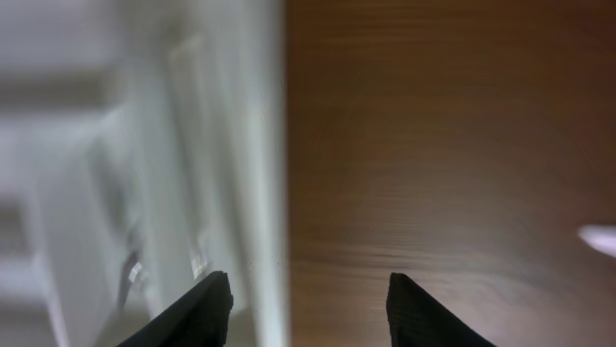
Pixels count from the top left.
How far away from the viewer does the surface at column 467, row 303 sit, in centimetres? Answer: 24.5
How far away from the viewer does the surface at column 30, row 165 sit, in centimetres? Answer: 22.4
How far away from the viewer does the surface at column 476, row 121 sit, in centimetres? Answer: 21.5
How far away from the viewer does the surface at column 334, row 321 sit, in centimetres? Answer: 26.1
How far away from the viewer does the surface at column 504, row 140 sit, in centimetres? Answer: 21.5
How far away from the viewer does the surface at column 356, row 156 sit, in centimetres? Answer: 22.9
